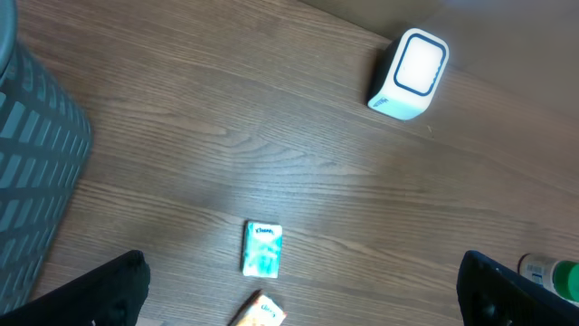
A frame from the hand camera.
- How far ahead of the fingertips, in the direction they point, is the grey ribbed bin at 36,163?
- 15.3 centimetres
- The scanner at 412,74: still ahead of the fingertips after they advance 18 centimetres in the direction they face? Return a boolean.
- true
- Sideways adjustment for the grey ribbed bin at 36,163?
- left 21.8 centimetres
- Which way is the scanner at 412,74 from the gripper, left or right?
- right
